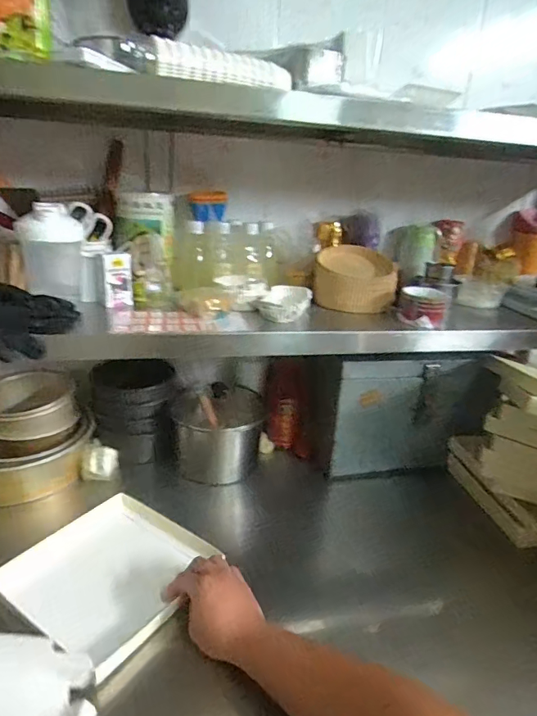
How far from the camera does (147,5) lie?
0.721 meters

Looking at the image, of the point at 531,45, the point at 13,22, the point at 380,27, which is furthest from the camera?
the point at 531,45

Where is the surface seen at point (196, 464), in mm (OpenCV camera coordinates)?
(-137, 204, 877)

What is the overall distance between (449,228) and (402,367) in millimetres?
353

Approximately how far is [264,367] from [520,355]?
0.628 m

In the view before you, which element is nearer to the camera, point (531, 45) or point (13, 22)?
point (13, 22)

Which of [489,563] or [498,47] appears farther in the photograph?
[498,47]

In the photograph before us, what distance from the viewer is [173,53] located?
0.579 metres

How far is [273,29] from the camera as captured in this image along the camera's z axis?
81.1 cm

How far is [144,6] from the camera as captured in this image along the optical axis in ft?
2.366

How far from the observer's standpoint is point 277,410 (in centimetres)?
93.7

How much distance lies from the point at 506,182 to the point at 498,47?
320mm

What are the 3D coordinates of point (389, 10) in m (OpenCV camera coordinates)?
(0.219, -0.630, 0.831)

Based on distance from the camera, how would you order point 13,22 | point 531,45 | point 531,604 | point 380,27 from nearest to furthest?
point 13,22 → point 531,604 → point 380,27 → point 531,45

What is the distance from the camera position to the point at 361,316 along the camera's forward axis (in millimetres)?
829

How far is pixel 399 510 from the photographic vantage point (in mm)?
897

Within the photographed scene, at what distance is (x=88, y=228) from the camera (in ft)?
2.450

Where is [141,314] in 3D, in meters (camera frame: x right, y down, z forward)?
(-0.206, -0.071, 0.742)

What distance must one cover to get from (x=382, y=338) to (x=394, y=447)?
0.216 m

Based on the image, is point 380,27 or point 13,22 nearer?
point 13,22

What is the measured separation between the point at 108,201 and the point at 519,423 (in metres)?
0.771

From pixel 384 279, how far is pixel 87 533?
0.659 metres

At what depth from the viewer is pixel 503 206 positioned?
99.3cm
